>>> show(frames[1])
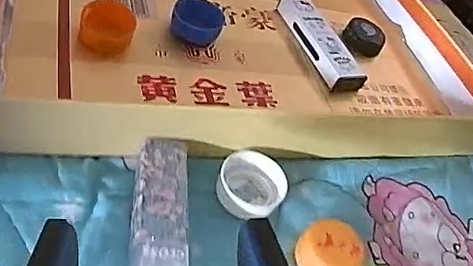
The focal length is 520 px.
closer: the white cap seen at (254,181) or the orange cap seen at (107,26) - the white cap
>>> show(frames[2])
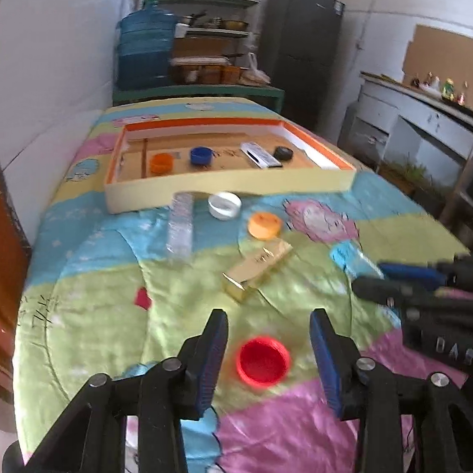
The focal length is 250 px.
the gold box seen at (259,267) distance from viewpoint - 178mm
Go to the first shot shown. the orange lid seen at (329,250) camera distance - 198mm
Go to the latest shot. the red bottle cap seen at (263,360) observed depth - 139mm
